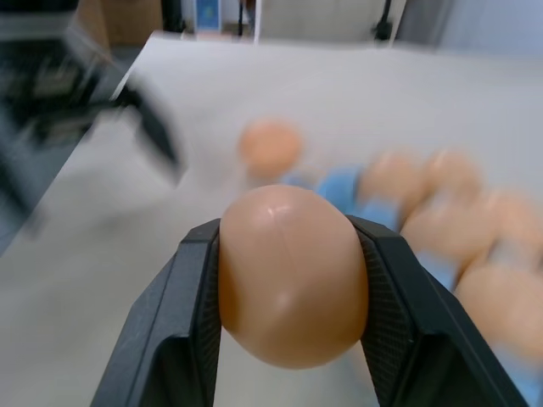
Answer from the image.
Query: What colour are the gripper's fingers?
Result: Black or dark grey
Query: the depth at point (322, 203), in inches?
Result: 3.4 in
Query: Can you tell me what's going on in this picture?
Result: A robot gripper holds a tan-orange egg above a pale table, with more eggs and some blue material blurred in the background.
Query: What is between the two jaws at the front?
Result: A tan-orange egg
Query: How far away does the tan-orange egg @ (288, 275) sit from the point where this was shot, in inches?
Result: 2.8 in
